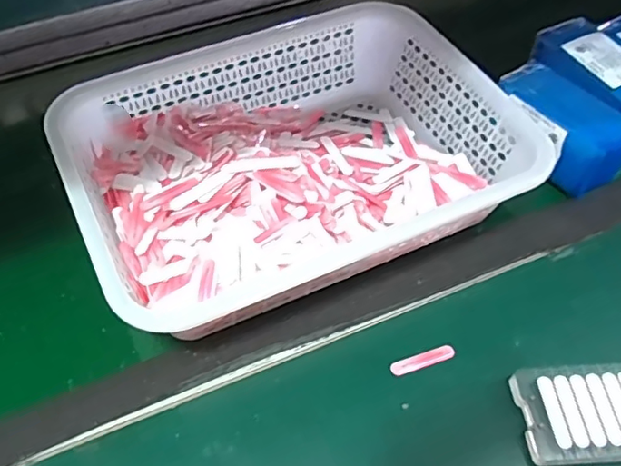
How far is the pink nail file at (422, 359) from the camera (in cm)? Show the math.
Edge pixels: (390, 372), (454, 350)
Actual size ≈ 5.1 cm
Apparent size = √((454 - 390)² + (372 - 350)²) = 68 px
Focal length ≈ 550 px
Distance from the camera = focal length · actual size / apparent size = 550 · 5.1 / 68 = 41.2 cm
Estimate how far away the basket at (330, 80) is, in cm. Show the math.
Edge pixels: (104, 299), (547, 134)
Actual size ≈ 41.1 cm
Apparent size = √((547 - 104)² + (299 - 134)²) = 473 px
Distance from the camera = focal length · actual size / apparent size = 550 · 41.1 / 473 = 47.8 cm
